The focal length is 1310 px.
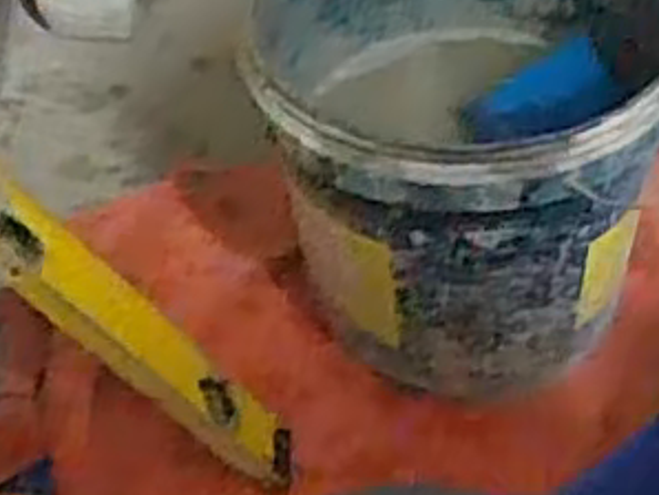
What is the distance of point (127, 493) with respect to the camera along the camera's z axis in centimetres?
97.2

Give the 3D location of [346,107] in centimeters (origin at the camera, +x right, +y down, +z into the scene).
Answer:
(1.5, -12.2, 114.4)

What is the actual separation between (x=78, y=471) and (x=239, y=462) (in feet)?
0.399

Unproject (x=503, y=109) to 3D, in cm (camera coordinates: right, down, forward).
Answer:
(15.1, -12.0, 113.6)

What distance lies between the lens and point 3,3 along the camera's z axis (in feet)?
4.487

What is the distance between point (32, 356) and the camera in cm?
104.8

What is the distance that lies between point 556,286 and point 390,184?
7.63 inches

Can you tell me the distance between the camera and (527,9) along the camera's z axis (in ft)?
3.554

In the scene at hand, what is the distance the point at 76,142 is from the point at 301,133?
0.499m

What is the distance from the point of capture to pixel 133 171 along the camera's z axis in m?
1.332

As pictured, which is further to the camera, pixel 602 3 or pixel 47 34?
pixel 47 34

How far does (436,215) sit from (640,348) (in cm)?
34.0

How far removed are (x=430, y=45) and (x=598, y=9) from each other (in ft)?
0.468

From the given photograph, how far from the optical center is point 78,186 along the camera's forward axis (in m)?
1.302

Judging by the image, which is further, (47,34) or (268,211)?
(47,34)

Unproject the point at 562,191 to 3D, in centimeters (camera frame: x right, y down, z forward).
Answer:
(14.7, -3.6, 82.2)

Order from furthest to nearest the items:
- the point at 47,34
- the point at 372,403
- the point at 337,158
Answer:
the point at 47,34
the point at 372,403
the point at 337,158

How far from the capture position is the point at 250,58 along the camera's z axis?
3.628 feet

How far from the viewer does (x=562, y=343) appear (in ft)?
3.385

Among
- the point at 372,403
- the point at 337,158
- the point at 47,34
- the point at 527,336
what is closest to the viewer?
the point at 337,158

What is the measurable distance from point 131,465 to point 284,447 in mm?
153

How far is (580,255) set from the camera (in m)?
0.922
